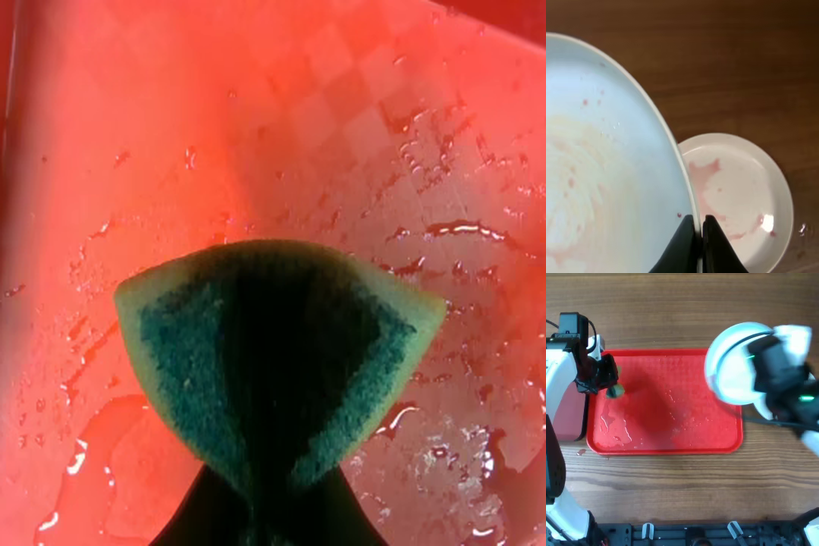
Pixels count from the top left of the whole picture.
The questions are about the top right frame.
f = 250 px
The gripper tips — how far from the white plate seen at <741, 189>? roughly 0.240 m
